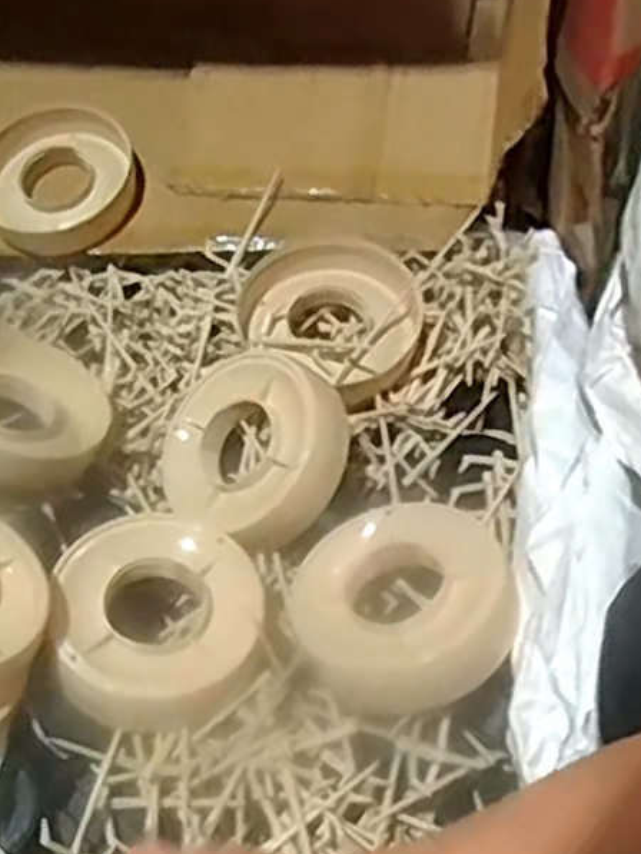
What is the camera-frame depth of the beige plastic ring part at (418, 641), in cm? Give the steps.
Edges: (286, 609), (517, 609)
Physical size across the view ≈ 16.0 cm
Size in pixels = 517 - 286 = 231 px
Focal length ≈ 970 px
Depth = focal length · physical size / size in pixels = 970 · 16.0 / 231 = 67.2 cm
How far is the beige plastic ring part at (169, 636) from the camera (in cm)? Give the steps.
Edges: (153, 513), (153, 733)
Physical size across the view ≈ 15.7 cm
Size in pixels = 733 - 513 = 220 px
Depth = focal length · physical size / size in pixels = 970 · 15.7 / 220 = 69.2 cm
